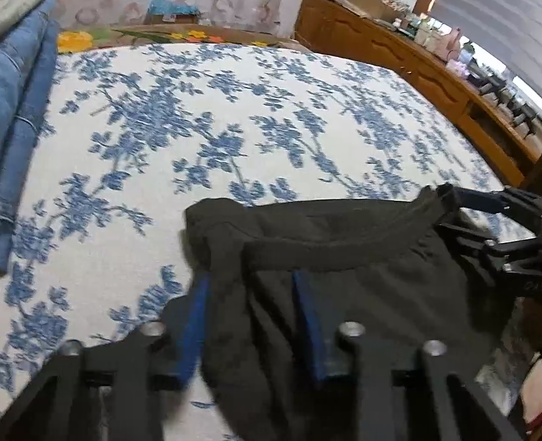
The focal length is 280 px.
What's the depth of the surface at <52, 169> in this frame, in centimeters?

13 cm.

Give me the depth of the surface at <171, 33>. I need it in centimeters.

96 cm.

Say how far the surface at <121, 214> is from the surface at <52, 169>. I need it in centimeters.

6 cm.

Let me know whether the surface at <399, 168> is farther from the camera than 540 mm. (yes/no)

No.

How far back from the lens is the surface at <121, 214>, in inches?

5 in.

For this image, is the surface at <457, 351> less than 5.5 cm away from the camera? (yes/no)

No.

